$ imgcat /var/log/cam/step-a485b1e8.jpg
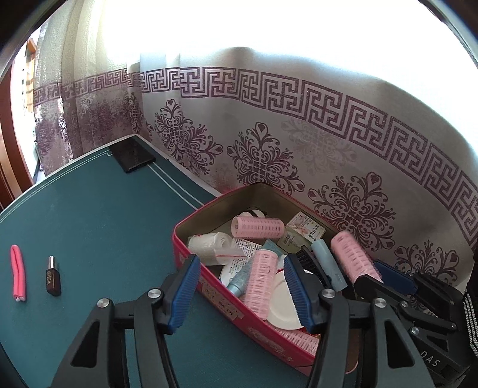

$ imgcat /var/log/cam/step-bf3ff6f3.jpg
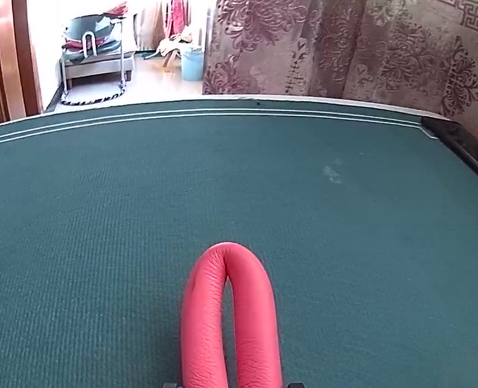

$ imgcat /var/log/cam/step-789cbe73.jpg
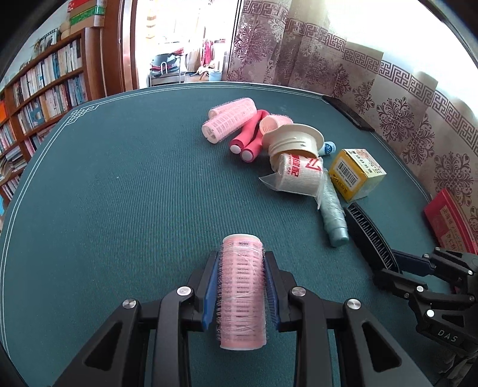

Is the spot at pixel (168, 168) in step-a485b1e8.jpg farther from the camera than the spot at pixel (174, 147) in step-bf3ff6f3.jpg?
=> Yes.
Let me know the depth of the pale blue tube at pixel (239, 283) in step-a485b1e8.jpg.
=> 183 mm.
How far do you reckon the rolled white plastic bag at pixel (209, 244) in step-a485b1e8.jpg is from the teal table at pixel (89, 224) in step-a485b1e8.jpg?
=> 235 mm.
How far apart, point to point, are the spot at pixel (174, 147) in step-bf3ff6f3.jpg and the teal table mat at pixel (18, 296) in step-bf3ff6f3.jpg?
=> 174 mm.
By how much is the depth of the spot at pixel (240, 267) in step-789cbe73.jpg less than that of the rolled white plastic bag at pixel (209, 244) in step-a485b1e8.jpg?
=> 91 mm.
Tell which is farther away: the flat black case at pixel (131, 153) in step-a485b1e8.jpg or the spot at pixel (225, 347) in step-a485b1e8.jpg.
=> The flat black case at pixel (131, 153) in step-a485b1e8.jpg.
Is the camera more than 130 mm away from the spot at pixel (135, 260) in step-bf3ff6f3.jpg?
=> Yes.
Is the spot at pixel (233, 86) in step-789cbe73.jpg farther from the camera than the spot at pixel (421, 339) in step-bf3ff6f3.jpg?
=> Yes.
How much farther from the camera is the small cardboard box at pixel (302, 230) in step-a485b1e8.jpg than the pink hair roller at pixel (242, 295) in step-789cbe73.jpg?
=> 155 mm.
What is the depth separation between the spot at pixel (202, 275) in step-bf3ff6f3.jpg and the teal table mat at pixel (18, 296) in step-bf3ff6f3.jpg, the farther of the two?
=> 32 mm.
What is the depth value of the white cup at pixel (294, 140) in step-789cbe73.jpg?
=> 158 mm.
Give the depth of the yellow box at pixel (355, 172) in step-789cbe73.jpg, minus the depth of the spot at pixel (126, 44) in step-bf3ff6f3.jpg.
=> -2991 mm.
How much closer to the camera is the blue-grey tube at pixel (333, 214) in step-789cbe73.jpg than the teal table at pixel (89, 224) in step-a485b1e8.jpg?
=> 84 mm.
